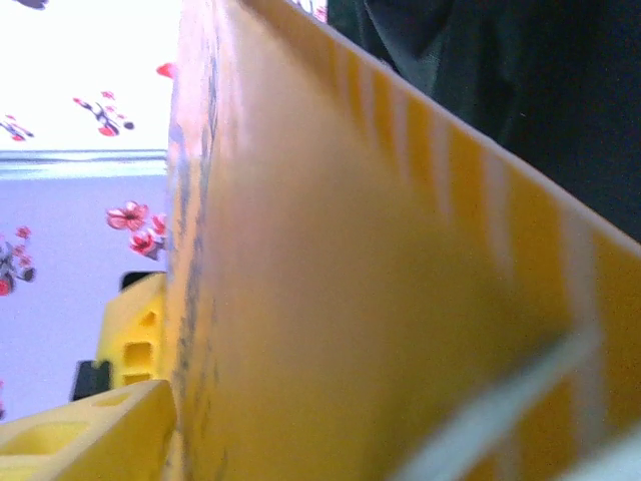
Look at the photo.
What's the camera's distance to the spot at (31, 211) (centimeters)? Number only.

65

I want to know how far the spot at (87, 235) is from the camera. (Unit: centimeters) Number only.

66

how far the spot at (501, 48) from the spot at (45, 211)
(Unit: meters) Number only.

0.73

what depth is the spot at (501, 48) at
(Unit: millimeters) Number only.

200

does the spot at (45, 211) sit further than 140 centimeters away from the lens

no

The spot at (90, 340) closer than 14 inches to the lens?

no

